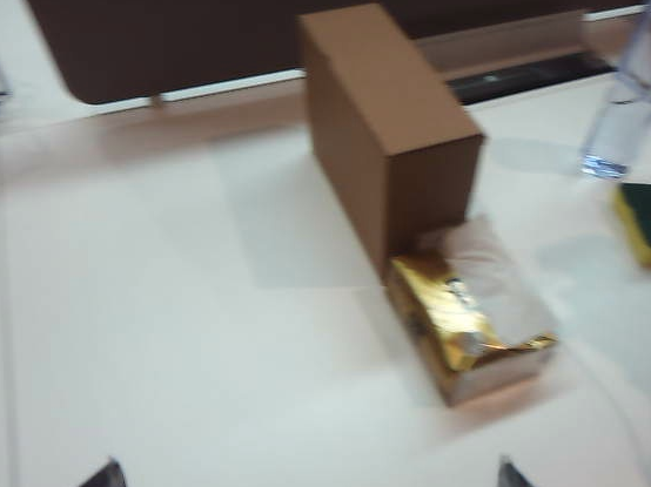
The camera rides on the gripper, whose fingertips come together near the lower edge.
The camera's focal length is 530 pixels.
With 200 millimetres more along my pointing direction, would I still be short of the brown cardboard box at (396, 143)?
Yes

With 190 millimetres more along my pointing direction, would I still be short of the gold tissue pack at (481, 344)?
Yes

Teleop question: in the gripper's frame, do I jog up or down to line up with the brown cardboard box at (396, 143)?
Down

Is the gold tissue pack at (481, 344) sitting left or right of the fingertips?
Right

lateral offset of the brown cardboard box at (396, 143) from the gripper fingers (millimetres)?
Right by 34 millimetres

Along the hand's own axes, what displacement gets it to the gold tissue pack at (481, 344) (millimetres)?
Right by 106 millimetres, down by 191 millimetres and forward by 295 millimetres

